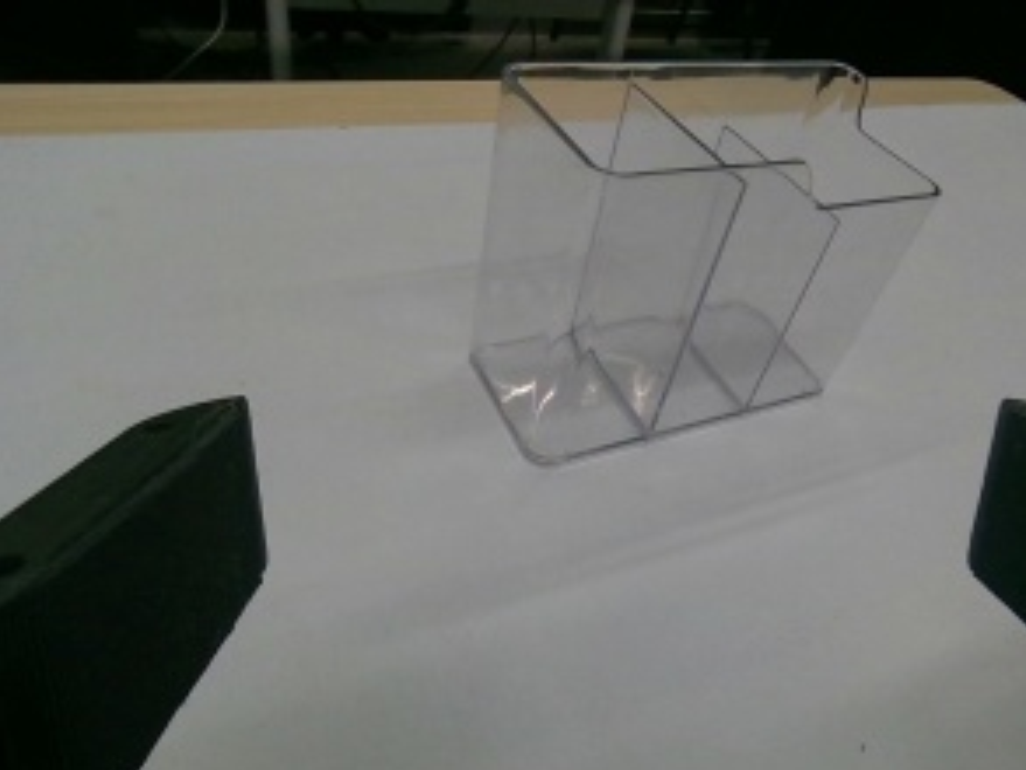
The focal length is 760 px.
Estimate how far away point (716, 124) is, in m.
0.248
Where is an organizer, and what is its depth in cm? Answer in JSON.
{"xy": [705, 218], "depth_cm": 19.0}
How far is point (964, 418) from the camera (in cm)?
29.4
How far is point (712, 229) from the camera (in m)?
0.194
